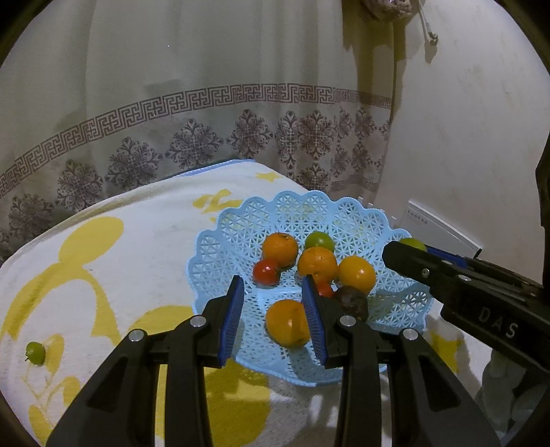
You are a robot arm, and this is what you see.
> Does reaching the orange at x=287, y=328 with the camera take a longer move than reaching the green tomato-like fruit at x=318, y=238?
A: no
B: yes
A
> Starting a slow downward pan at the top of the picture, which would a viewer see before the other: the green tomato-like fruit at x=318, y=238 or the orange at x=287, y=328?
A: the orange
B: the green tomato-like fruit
B
